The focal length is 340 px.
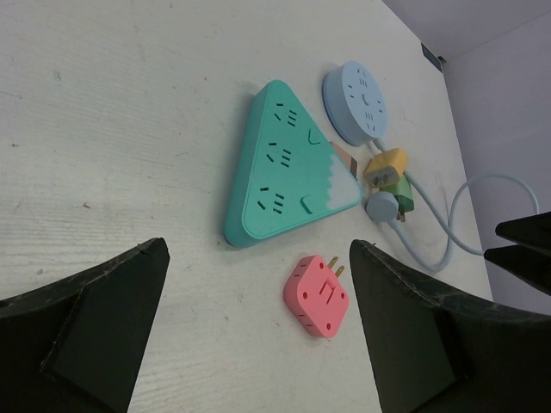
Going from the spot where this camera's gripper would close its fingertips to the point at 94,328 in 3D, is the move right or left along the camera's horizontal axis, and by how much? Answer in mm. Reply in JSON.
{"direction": "left", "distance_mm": 42}

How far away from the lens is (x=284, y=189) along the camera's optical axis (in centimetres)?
26.7

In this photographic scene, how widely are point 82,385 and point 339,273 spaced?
27.1 cm

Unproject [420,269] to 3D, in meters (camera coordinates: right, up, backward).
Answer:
(0.217, -0.086, -0.481)

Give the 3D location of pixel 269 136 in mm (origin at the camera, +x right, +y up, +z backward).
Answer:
(1, 59, -274)

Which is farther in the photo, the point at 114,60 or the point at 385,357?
the point at 114,60

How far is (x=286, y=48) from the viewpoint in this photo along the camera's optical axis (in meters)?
0.372

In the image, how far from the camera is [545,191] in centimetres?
67.5

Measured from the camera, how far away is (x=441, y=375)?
6.9 centimetres

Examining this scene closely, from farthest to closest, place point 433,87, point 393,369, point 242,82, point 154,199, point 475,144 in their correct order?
point 475,144 → point 433,87 → point 242,82 → point 154,199 → point 393,369

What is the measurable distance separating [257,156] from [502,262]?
0.341m

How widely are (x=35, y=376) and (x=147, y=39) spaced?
0.811 ft

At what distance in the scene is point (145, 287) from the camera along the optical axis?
127 millimetres

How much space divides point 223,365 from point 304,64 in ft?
1.064

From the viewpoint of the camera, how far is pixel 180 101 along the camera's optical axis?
0.852 ft

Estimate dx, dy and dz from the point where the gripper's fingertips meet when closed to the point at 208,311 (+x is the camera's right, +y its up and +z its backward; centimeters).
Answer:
(-3.7, -5.6, -8.9)

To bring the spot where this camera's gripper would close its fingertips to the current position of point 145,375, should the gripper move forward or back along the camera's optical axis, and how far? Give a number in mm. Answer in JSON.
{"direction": "forward", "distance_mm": 51}

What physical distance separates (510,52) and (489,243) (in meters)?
0.426

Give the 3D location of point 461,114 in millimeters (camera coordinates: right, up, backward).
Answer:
(458, 228, -799)

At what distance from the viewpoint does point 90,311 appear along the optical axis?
0.295 feet

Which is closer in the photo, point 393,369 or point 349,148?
point 393,369

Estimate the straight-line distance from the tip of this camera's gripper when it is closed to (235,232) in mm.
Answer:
98

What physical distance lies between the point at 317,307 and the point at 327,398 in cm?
8.6

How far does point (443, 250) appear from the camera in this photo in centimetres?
55.6

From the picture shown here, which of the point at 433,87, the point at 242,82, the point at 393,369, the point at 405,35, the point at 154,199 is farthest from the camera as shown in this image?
the point at 433,87

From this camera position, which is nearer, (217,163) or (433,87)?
(217,163)

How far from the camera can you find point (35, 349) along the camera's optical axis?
0.069 meters
